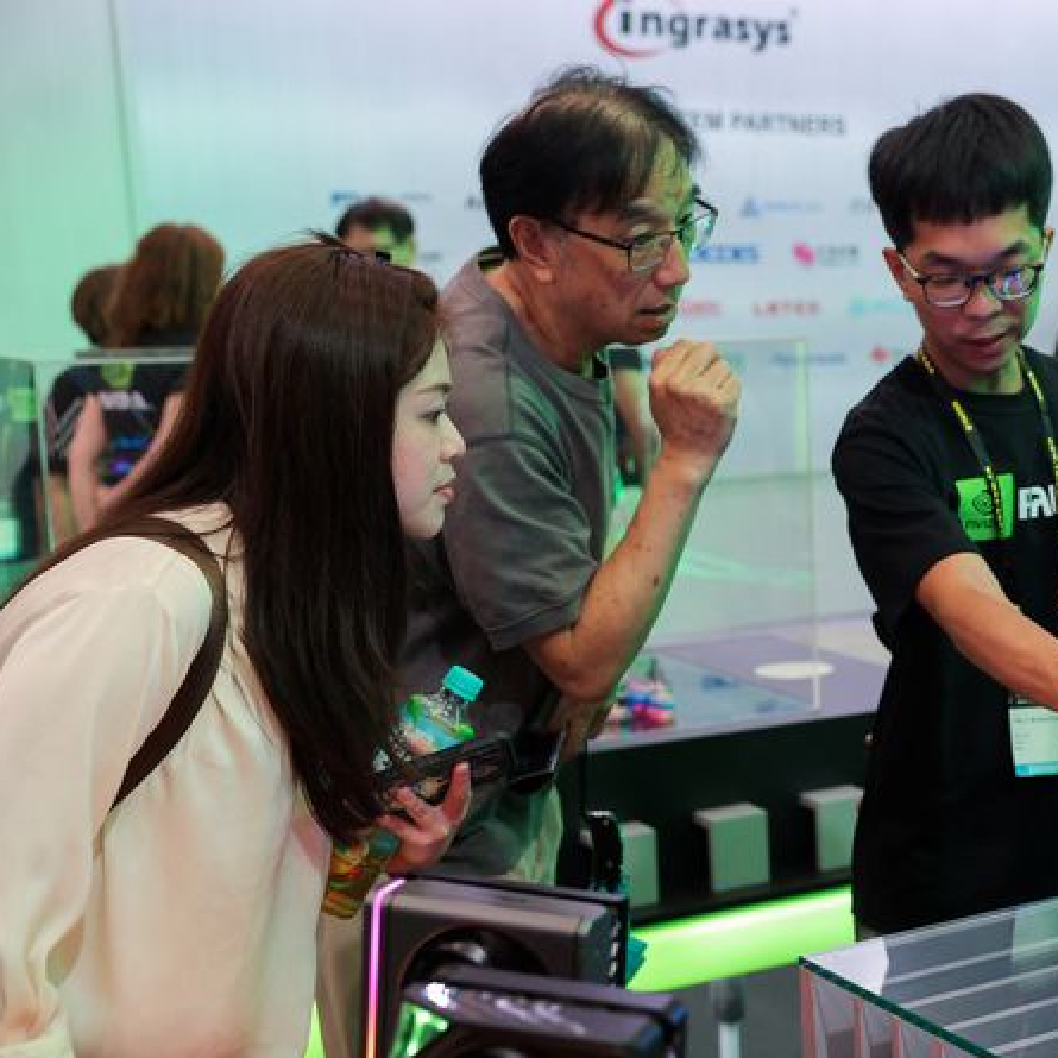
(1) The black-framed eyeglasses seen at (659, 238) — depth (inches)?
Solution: 106.4in
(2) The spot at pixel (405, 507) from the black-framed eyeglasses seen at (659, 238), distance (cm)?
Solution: 63.5cm
